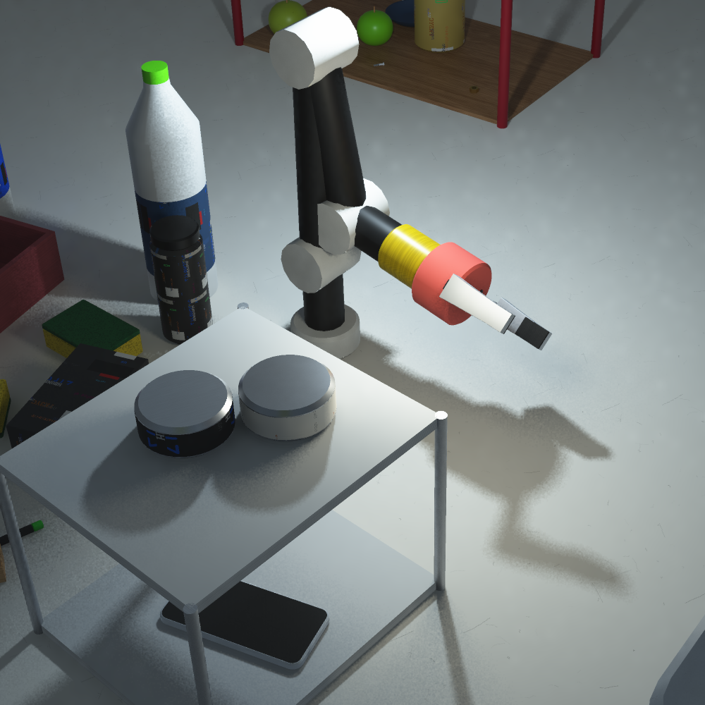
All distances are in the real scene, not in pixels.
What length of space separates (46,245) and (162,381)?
598mm

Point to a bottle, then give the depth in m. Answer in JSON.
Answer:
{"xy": [168, 164], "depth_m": 1.575}

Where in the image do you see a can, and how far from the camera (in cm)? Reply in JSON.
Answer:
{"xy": [287, 397], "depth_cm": 115.0}

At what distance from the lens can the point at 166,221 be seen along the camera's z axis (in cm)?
157.4

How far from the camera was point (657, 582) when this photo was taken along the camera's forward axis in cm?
131.0

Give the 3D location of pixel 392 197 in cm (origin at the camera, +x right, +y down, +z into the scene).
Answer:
(5.6, -21.9, 189.2)

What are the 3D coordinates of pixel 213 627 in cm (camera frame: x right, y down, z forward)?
(-13.1, 25.9, 125.8)

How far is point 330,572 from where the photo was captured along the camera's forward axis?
1.319 metres

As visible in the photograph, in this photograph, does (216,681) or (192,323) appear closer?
(216,681)

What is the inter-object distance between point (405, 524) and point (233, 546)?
1.164ft

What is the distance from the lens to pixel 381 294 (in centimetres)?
170.8

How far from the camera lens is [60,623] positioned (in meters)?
1.279

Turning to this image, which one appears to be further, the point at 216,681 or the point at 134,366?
the point at 134,366

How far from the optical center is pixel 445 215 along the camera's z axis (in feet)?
6.072

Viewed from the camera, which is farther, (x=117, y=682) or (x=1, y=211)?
(x=1, y=211)

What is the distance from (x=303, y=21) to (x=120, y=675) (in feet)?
2.198

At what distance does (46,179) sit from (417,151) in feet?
1.795

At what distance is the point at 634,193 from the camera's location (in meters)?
1.879

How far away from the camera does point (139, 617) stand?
128.1 centimetres
